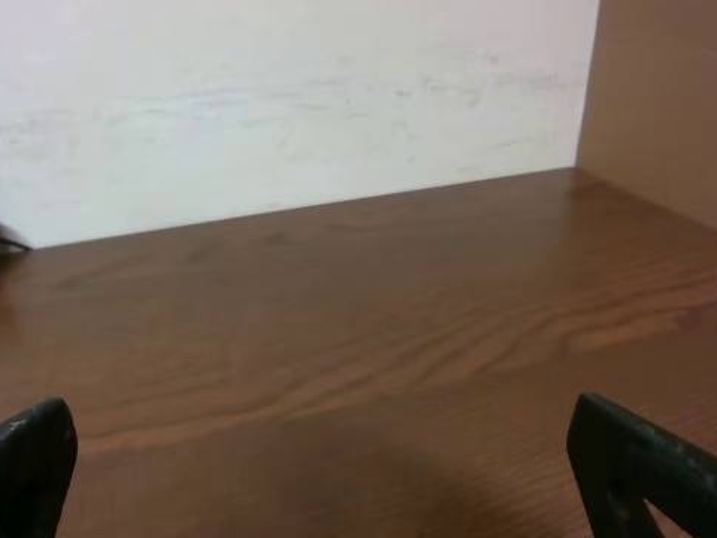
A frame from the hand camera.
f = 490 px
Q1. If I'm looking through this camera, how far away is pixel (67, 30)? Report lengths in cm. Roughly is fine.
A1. 45 centimetres.

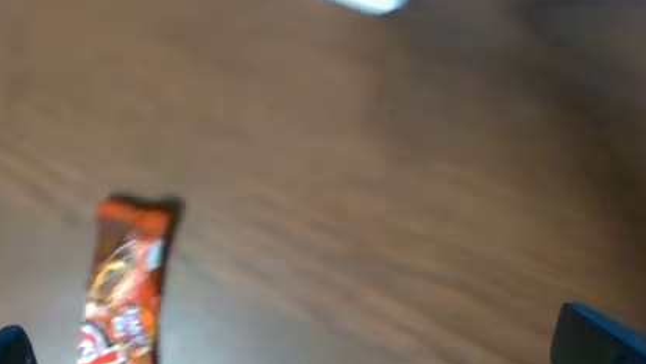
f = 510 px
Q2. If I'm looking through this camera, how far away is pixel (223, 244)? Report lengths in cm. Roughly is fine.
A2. 33 centimetres.

